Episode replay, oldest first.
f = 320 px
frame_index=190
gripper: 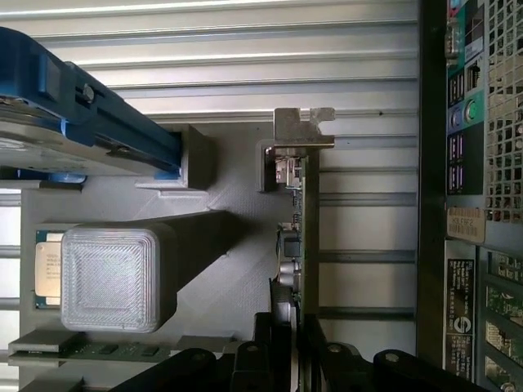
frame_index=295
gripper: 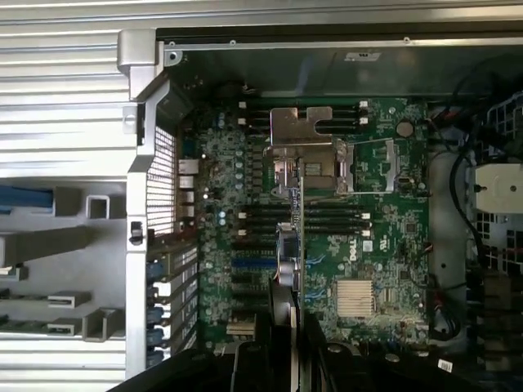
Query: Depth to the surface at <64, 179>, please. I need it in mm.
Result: about 441 millimetres
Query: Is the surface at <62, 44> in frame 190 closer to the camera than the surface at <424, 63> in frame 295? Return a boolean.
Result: true
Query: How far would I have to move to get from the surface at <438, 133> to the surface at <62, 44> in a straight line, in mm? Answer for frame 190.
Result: about 275 millimetres
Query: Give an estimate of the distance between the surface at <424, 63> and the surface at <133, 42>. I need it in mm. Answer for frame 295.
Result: about 264 millimetres
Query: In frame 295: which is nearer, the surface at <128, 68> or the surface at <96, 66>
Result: the surface at <128, 68>
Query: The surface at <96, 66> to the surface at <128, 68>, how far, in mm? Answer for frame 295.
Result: about 219 millimetres
